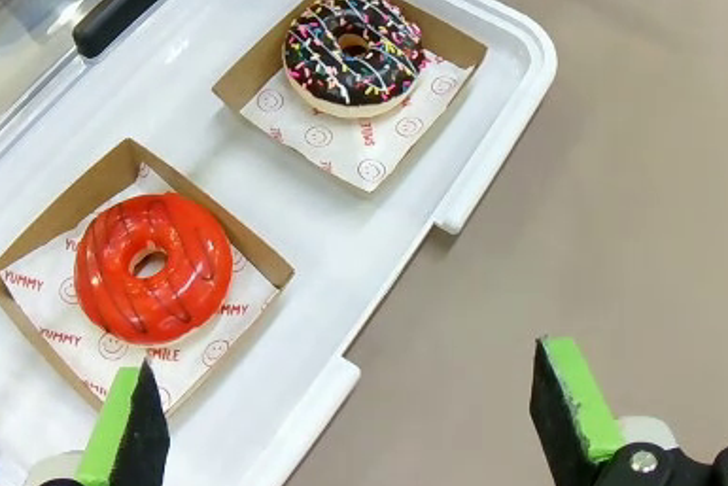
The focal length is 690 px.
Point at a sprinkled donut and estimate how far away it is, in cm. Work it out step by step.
Location: (354, 52)
Opposite edges: (304, 12), (401, 99)
Apparent size = sqrt((401 - 304)**2 + (99 - 12)**2) = 130 px
Actual size ~ 9.0 cm
Distance from the camera = focal length * actual size / apparent size = 690 * 9.0 / 130 = 47.8 cm
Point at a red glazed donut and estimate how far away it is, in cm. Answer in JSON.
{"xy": [152, 309], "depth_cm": 35.8}
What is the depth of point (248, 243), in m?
0.392
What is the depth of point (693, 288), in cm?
40.2
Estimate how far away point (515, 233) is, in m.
0.425
